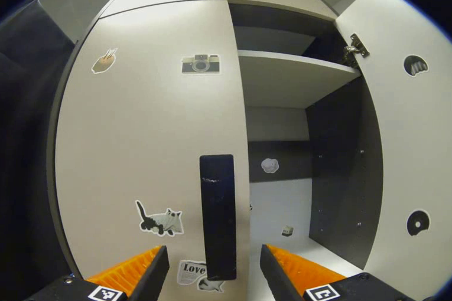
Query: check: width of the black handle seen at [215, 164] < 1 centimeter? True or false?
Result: false
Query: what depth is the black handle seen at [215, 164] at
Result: 15.7 centimeters
